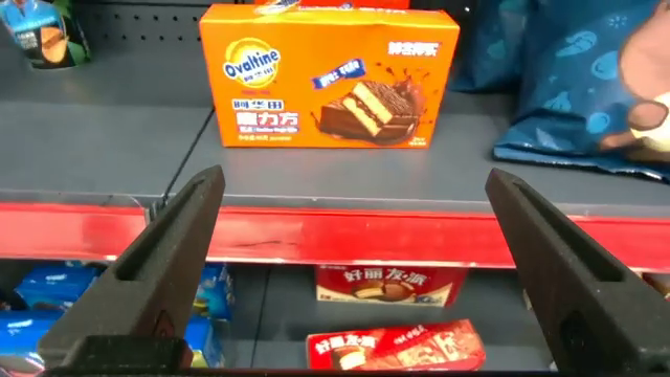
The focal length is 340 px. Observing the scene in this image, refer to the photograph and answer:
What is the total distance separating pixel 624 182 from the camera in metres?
0.27

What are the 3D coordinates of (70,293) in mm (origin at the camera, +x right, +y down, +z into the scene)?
(-379, 152, 492)

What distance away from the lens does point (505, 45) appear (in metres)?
0.38

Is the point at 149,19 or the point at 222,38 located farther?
the point at 149,19

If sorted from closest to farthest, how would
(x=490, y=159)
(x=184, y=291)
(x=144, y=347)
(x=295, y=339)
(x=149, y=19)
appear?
(x=144, y=347), (x=184, y=291), (x=490, y=159), (x=149, y=19), (x=295, y=339)

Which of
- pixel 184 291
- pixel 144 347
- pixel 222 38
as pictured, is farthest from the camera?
pixel 222 38

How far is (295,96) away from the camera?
264 millimetres

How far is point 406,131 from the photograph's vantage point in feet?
0.98

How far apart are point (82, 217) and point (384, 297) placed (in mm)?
491

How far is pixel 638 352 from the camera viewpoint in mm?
63

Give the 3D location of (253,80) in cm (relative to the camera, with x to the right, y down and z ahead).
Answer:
(-5.8, -7.9, 25.1)

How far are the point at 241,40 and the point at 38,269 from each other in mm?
519

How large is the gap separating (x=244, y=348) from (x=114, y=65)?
0.45 metres

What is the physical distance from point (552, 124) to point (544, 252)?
0.23 meters

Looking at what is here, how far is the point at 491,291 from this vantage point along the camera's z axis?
0.65 m

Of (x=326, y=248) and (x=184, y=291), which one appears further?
(x=326, y=248)

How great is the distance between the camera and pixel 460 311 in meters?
0.62

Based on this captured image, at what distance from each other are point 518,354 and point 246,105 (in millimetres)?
591

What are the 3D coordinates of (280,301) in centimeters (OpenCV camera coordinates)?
(-9.6, 20.0, 61.0)

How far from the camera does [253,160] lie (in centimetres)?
28.0

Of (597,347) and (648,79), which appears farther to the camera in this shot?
(648,79)

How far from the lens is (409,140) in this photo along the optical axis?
1.002ft

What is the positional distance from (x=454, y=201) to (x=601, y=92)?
137 millimetres
